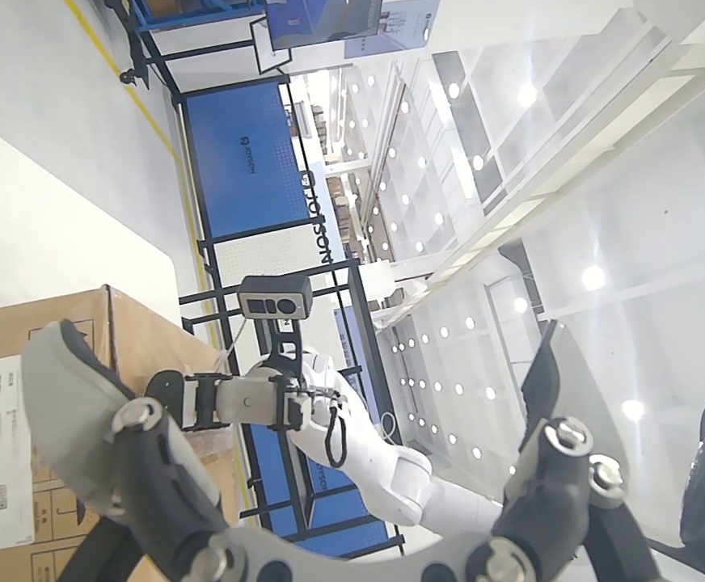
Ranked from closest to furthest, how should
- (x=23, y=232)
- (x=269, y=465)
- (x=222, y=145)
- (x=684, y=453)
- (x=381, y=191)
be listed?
(x=23, y=232), (x=269, y=465), (x=222, y=145), (x=684, y=453), (x=381, y=191)

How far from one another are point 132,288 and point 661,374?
5483 millimetres

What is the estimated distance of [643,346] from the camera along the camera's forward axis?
441.3 centimetres

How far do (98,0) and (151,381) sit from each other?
3142mm

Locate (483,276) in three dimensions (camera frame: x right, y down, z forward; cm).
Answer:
(214.0, -23.2, 632.9)

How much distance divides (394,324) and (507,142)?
341.1 centimetres

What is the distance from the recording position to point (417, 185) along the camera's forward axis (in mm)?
6516

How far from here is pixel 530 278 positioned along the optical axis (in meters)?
5.731

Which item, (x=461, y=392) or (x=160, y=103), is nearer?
(x=160, y=103)

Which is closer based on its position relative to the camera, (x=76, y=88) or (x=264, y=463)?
(x=76, y=88)

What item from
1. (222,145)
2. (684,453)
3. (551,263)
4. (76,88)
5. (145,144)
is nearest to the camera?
(76,88)

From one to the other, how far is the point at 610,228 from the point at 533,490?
574.7 cm

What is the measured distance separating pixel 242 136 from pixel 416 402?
5.141m

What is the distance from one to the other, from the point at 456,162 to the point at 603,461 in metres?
6.255

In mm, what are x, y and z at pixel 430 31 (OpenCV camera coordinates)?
(697, -2317, 3475)

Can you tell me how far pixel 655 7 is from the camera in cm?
336.5

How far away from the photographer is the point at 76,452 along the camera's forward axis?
0.072 metres

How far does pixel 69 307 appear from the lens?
0.939 feet

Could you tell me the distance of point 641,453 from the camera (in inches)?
166.64

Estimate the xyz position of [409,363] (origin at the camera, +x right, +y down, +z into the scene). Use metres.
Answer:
(1.014, 1.288, 6.853)

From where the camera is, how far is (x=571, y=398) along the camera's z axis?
89mm

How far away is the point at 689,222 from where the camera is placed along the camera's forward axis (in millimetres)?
4130
